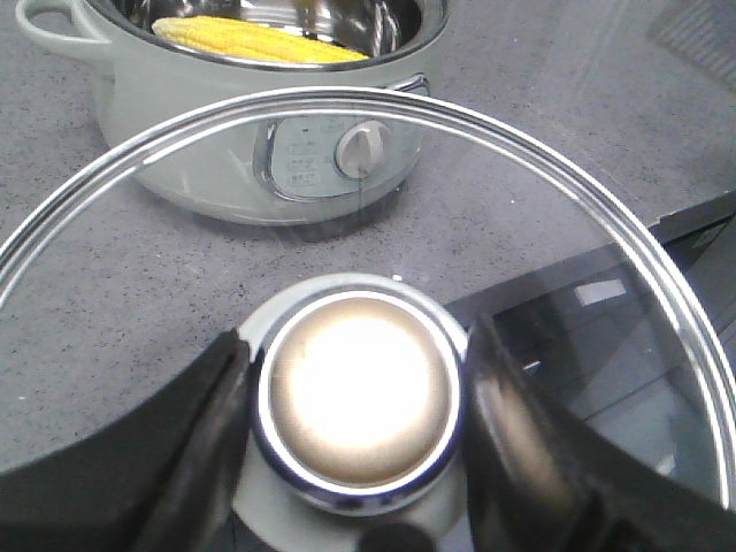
foreground pick, the spot at pixel <588, 470> vs the spot at pixel <515, 207>: The spot at pixel <588, 470>
foreground pick, the spot at pixel <627, 190> vs the spot at pixel <512, 246>: The spot at pixel <512, 246>
foreground pick, the spot at pixel <324, 253> vs the spot at pixel <290, 378>: The spot at pixel <290, 378>
the spot at pixel <653, 243> distance from lens: 18.1 centimeters
the spot at pixel <290, 378> / the spot at pixel <512, 246> distance: 33.8 centimeters
true distance the spot at pixel <588, 470> to the spot at pixel <653, 243>: 12.8 centimeters
